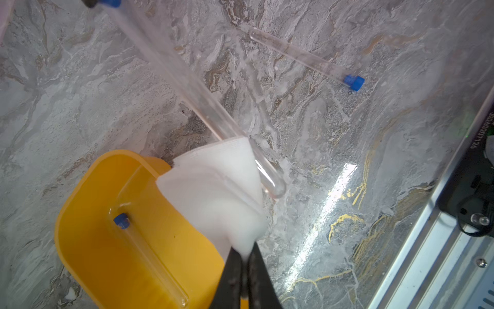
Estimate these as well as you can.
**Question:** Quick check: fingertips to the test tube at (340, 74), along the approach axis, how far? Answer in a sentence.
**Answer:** The approach-axis offset between the TCP and the test tube at (340, 74) is 18.1 cm.

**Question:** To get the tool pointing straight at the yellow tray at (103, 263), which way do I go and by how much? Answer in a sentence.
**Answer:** Depth aside, aligning with the yellow tray at (103, 263) needs a move of 19.2 cm to the left and 14.5 cm down.

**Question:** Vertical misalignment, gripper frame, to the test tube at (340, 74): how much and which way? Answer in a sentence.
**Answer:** In the gripper frame, the vertical correction needed to align with the test tube at (340, 74) is 7.0 cm up.

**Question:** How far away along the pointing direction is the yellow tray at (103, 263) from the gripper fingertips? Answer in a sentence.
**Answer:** In the pointing direction, the distance still to close between the jaws and the yellow tray at (103, 263) is 8.4 cm.

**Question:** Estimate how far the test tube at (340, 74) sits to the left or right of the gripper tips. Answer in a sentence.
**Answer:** Relative to the jaws, the side-to-side position of the test tube at (340, 74) is 12.4 cm to the right.

